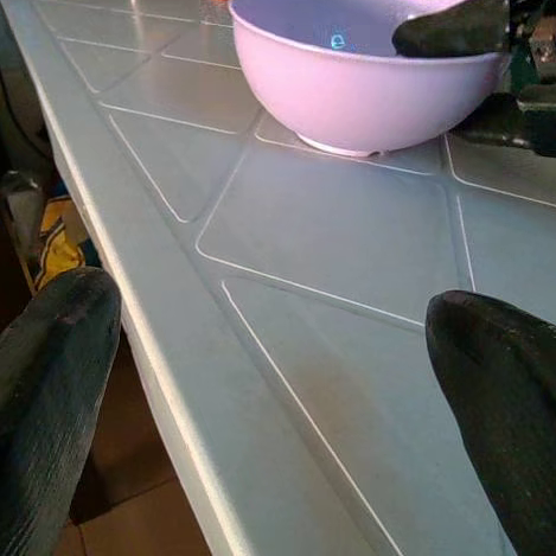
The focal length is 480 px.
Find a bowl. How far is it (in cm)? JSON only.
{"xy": [323, 66], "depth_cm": 20.4}
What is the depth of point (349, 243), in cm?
20.1
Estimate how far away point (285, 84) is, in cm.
22.5
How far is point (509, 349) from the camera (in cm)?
7.3
